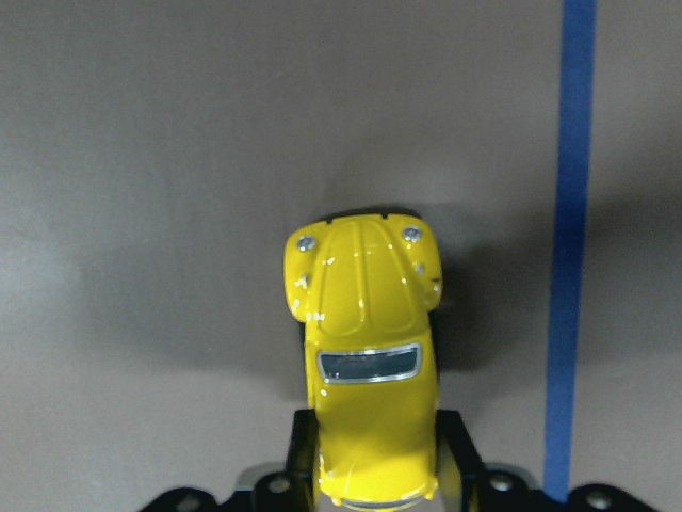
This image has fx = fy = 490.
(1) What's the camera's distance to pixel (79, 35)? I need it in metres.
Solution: Approximately 0.147 metres.
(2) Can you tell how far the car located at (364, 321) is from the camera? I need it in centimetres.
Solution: Approximately 14.6 centimetres.
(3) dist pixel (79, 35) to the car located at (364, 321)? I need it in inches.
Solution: Approximately 4.7 inches.
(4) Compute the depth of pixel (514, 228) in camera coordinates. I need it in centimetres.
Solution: Approximately 16.3 centimetres.
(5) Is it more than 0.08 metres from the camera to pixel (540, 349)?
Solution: Yes.
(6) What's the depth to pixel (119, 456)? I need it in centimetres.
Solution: Approximately 18.8 centimetres.
